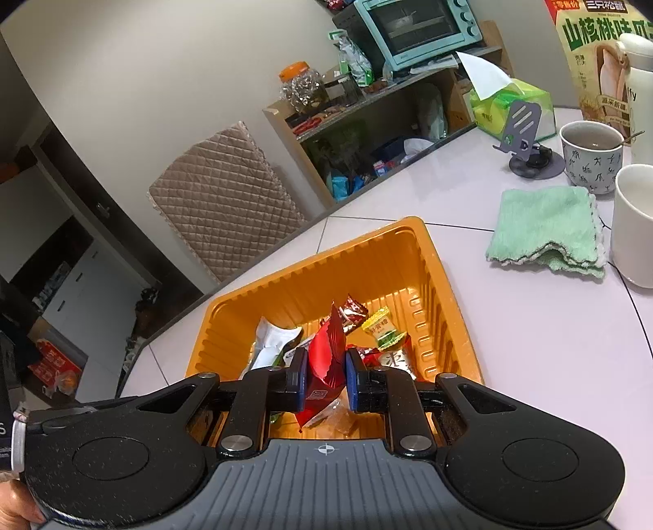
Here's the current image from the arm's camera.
Can you tell how far point (245,404) is from the camera?
7.3 cm.
Can you tell how far point (142,172) is from the camera?
106.8 cm.
Can you tell how far point (329,160) is from the camera?
117.6 cm.
Can you tell how far point (503,388) is from the camera?
20.1 cm.
